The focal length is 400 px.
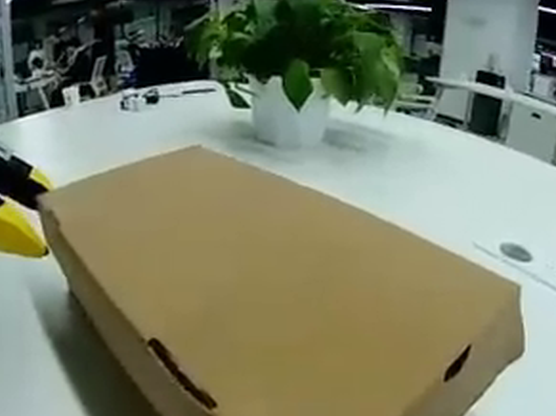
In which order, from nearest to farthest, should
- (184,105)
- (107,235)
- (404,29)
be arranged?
(107,235) < (184,105) < (404,29)

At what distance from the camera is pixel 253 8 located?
577mm

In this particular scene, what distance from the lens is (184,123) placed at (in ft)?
2.975

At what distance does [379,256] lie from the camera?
0.185 meters

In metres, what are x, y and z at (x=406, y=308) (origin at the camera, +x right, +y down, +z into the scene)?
(0.050, 0.038, 0.149)

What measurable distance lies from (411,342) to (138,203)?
0.182 meters

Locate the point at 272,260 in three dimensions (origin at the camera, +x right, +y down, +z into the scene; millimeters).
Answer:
(-3, 23, 179)

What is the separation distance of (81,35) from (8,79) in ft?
15.089

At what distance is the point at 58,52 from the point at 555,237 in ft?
21.006

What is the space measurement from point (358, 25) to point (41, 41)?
6.440 metres

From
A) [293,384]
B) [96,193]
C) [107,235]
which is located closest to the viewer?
[293,384]

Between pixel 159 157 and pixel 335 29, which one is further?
pixel 335 29

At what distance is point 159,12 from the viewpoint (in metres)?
5.932

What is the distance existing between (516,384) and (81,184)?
34.6 centimetres

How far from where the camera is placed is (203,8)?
612.2cm

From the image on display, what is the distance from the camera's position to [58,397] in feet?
0.677

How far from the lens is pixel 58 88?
15.470 ft

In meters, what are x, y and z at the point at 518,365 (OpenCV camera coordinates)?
(0.174, 0.105, 0.236)

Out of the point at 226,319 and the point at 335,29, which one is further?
the point at 335,29

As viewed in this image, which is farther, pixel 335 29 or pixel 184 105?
pixel 184 105

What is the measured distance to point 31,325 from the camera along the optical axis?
27.0 cm

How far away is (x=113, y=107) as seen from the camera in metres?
1.227

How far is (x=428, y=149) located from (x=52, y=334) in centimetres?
70.7
